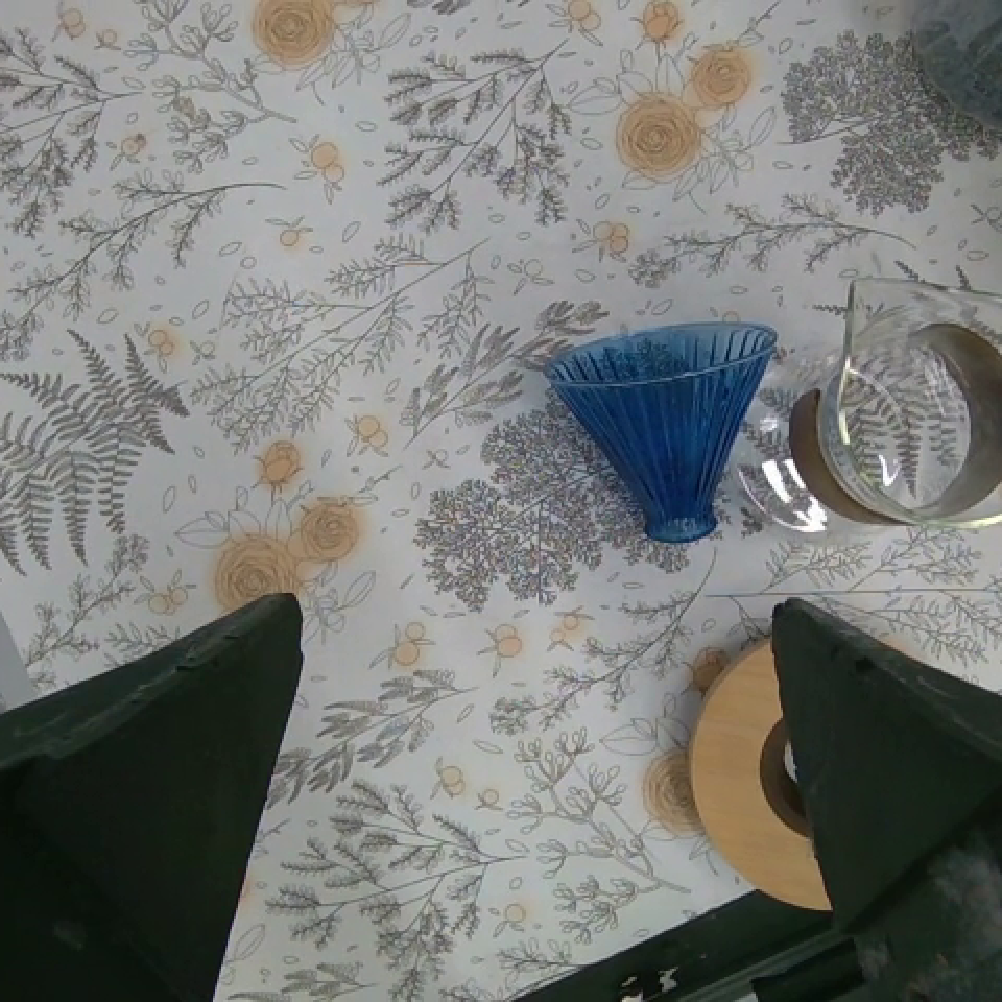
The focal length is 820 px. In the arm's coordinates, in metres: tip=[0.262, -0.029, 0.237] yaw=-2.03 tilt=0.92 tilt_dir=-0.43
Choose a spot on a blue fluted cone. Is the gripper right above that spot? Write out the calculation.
Blue fluted cone: at (660, 395)
Where the gripper would land: (552, 577)
Error right in the image ≈ 0.040 m
Error up in the image ≈ 0.070 m
Image right, in the arm's axes = (cos(yaw), sin(yaw)) = (cos(-2.03), sin(-2.03)) = (-0.443, -0.896)
Image up, in the arm's axes = (-sin(yaw), cos(yaw)) = (0.896, -0.443)
Move = error right × image right + error up × image up = 0.040 × (-0.443, -0.896) + 0.070 × (0.896, -0.443) = (0.045, -0.067) m
New position = tip + move = (0.262, -0.029) + (0.045, -0.067) = (0.307, -0.096) m
Distance to move = √(0.045² + (-0.067)²) = 0.081 m
Lined up (within 0.02 m)? 0.081 ≥ 0.02, so no
